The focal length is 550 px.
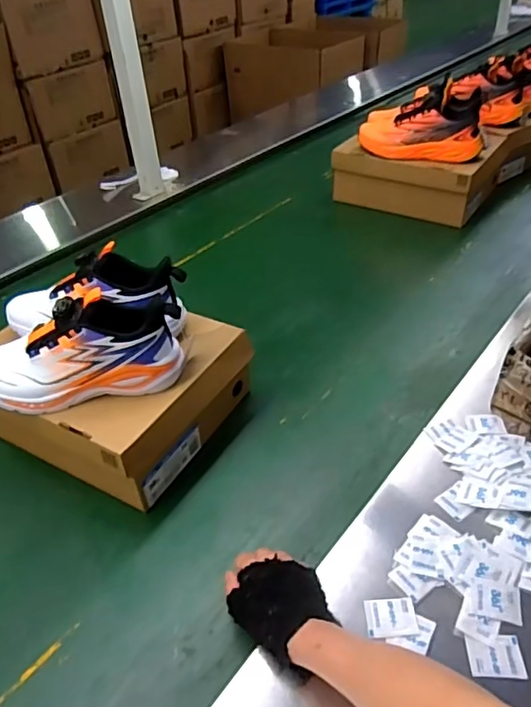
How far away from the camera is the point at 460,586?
52.3 cm

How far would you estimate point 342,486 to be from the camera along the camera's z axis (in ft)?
2.198

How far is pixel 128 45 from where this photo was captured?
109.4 centimetres

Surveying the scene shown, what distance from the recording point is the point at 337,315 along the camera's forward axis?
3.034 ft

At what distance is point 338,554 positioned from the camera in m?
0.560

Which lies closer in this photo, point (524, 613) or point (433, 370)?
point (524, 613)

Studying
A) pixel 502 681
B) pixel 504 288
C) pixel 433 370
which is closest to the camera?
pixel 502 681

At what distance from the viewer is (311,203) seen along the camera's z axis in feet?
4.176

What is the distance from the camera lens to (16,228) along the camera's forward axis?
86.05 inches

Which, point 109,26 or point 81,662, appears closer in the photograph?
point 81,662

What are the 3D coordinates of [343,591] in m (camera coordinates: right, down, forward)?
(0.075, 0.227, 0.525)

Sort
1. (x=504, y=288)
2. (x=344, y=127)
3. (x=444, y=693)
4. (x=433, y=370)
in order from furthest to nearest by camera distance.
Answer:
(x=344, y=127) → (x=504, y=288) → (x=433, y=370) → (x=444, y=693)

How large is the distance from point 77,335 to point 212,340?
0.579 feet

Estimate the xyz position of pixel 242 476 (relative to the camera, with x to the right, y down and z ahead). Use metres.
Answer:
(-0.029, 0.157, 0.697)

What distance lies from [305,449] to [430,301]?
1.317 feet

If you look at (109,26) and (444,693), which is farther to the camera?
(109,26)

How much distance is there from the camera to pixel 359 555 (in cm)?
55.6

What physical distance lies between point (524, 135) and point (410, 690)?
1269mm

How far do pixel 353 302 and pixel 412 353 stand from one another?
15.8 centimetres

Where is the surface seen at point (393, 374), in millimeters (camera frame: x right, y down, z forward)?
(190, 32, 809)

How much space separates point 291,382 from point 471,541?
34.2 cm

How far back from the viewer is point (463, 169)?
1.090 metres

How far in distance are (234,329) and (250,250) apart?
39.4cm
